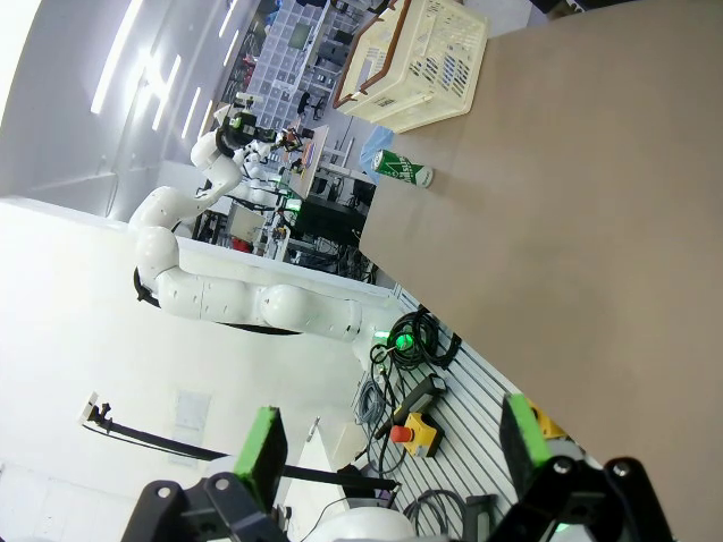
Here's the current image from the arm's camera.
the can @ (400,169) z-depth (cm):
98.3
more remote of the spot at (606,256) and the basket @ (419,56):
basket @ (419,56)
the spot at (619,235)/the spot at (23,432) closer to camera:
spot at (619,235)
